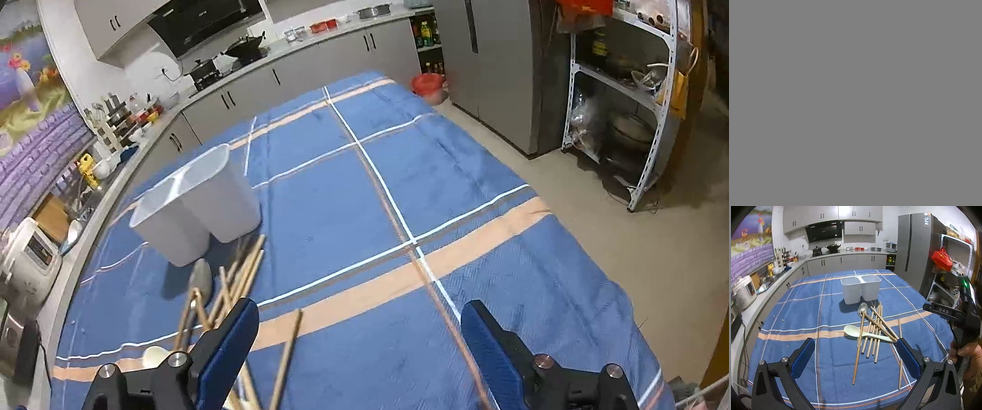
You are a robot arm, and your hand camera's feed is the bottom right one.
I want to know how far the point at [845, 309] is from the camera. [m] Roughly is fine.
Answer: 0.37 metres.
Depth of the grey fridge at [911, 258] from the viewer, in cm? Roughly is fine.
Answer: 132 centimetres.
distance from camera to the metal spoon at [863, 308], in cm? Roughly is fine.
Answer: 35 centimetres.
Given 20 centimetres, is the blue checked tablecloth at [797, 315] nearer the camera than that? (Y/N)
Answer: N.
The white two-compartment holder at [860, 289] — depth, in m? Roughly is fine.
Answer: 0.36 metres.
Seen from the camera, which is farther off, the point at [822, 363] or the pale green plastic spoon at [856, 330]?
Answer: The pale green plastic spoon at [856, 330].
